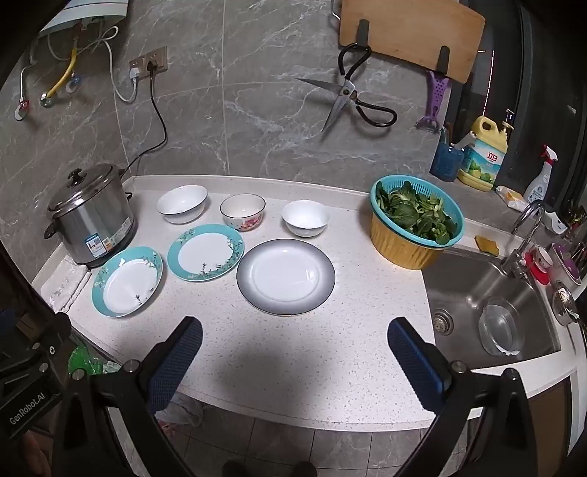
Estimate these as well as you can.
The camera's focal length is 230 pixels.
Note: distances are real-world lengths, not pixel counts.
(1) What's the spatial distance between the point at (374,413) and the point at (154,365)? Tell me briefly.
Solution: Best guess: 361 millimeters.
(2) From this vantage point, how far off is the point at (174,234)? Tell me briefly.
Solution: Maybe 518 millimeters.
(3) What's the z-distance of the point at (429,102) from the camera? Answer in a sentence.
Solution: It's roughly 405 millimeters from the lens.
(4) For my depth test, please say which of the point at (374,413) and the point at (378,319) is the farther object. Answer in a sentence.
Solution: The point at (378,319) is further.
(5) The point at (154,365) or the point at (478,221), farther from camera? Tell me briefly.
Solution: The point at (478,221), I'd say.
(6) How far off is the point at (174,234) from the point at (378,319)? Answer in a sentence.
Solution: It's about 520 millimeters.
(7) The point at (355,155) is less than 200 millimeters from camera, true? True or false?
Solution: False.
